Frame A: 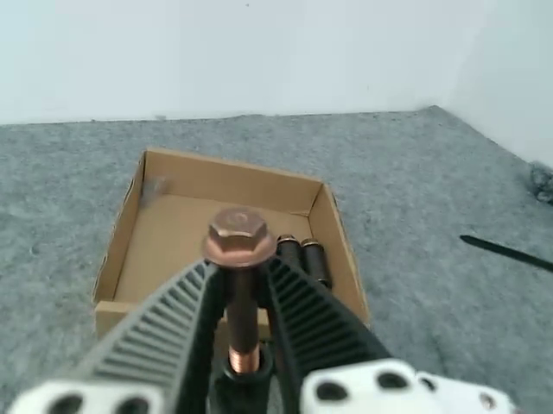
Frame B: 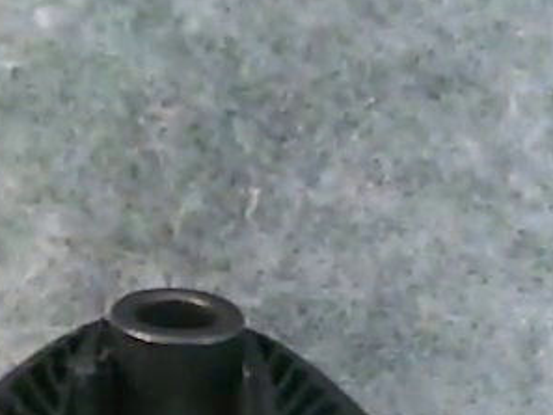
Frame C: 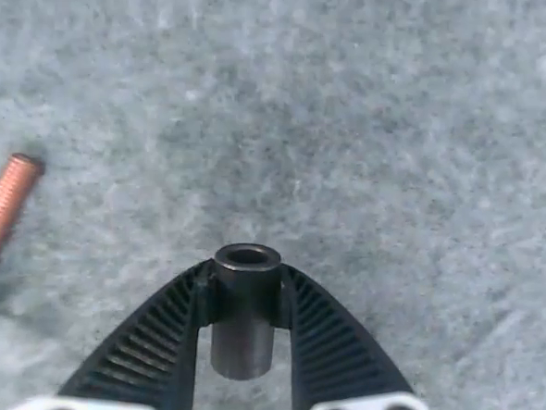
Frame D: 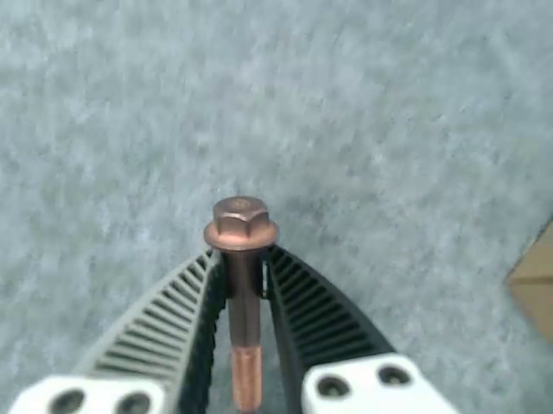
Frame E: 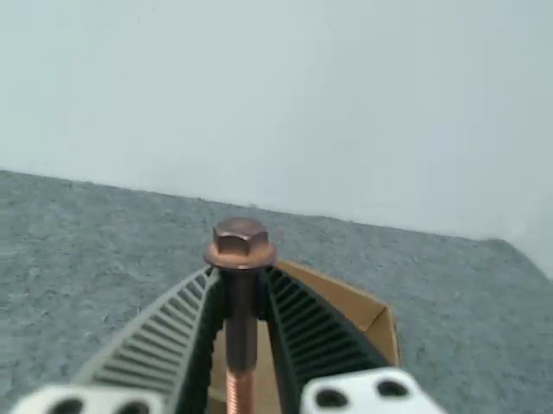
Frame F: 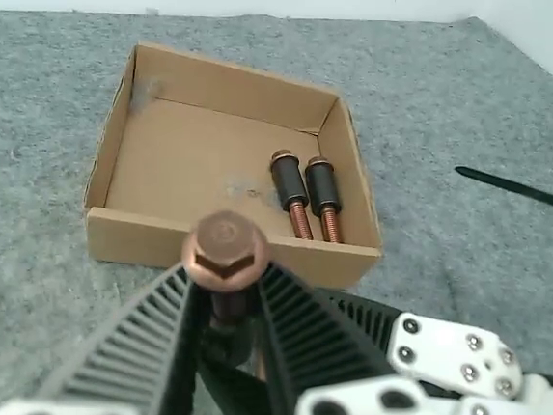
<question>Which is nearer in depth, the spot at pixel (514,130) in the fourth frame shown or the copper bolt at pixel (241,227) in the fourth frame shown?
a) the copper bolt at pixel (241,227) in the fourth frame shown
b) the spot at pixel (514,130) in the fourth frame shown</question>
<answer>a) the copper bolt at pixel (241,227) in the fourth frame shown</answer>
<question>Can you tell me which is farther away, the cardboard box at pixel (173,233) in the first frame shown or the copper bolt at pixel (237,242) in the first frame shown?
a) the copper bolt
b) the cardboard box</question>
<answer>b) the cardboard box</answer>
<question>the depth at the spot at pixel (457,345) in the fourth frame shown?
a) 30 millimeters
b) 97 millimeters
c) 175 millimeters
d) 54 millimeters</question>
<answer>c) 175 millimeters</answer>
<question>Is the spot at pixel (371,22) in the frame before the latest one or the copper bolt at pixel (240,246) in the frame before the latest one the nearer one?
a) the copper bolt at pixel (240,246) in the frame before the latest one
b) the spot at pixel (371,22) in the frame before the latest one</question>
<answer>a) the copper bolt at pixel (240,246) in the frame before the latest one</answer>
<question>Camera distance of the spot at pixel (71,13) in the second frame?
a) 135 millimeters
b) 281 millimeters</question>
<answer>a) 135 millimeters</answer>
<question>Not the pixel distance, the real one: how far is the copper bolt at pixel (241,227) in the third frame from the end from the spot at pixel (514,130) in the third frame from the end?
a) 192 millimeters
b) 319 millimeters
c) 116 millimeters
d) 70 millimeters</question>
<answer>a) 192 millimeters</answer>
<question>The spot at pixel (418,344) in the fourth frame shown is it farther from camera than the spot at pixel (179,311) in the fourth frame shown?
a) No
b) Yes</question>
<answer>b) Yes</answer>
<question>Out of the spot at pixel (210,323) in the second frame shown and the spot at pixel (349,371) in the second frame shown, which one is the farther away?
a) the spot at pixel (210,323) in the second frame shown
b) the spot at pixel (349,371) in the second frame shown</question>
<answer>b) the spot at pixel (349,371) in the second frame shown</answer>
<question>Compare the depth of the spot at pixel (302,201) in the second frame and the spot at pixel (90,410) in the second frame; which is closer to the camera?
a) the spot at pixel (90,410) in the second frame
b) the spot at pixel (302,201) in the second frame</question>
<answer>a) the spot at pixel (90,410) in the second frame</answer>
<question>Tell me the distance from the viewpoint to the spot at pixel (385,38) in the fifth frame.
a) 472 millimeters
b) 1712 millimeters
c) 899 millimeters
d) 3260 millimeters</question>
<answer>a) 472 millimeters</answer>
